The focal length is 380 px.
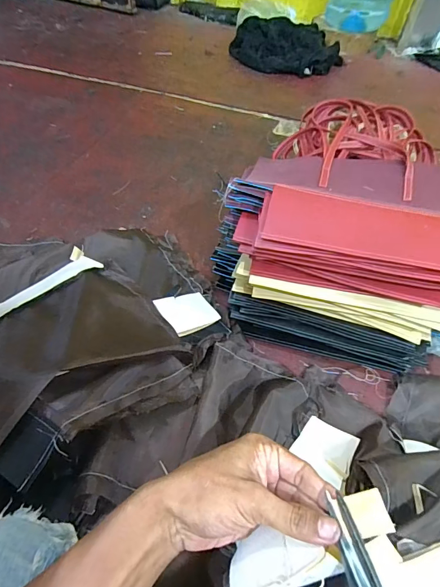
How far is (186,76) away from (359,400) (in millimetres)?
1491

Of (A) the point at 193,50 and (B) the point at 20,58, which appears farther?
(A) the point at 193,50

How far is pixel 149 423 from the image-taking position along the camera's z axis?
51.7 centimetres

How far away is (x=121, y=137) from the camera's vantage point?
48.64 inches

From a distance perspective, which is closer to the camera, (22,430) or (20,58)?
(22,430)

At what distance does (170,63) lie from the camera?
5.625 ft

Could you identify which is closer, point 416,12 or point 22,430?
point 22,430

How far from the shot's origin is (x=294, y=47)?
168.6cm

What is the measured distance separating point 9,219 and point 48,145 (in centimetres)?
36.5

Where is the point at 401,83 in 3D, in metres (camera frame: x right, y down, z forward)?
(0.738, -0.860, 1.687)

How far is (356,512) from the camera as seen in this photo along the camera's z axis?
24.6cm

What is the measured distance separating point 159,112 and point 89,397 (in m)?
1.16

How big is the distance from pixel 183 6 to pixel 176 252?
2266mm

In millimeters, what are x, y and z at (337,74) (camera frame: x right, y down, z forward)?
(495, -940, 1748)

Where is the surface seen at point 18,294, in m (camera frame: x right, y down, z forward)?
(-0.362, 0.003, 0.655)

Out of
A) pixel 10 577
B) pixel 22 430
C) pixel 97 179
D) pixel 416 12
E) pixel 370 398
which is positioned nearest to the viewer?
pixel 10 577

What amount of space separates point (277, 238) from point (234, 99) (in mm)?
1130

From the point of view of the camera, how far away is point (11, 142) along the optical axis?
1125 mm

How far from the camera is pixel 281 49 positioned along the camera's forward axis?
5.548 feet

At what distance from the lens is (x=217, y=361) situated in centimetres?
61.7

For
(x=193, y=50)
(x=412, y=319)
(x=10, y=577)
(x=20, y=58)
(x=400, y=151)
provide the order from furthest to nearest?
(x=193, y=50) → (x=20, y=58) → (x=400, y=151) → (x=412, y=319) → (x=10, y=577)

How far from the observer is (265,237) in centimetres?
58.5

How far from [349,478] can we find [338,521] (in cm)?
29.4
